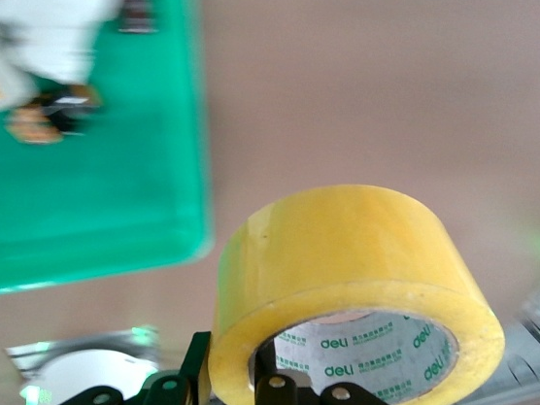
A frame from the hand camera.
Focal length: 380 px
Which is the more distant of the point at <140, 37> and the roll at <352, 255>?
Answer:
the point at <140, 37>
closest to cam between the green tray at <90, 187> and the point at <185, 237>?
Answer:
the green tray at <90, 187>
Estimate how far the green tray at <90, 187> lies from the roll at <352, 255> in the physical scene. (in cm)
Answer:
roughly 33.8 cm
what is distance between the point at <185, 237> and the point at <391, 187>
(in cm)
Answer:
roughly 27.8 cm
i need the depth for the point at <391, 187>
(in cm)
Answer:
roughly 50.7 cm
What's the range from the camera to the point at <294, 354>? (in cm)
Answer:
roughly 18.6 cm
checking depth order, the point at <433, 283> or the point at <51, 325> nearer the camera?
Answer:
the point at <433, 283>
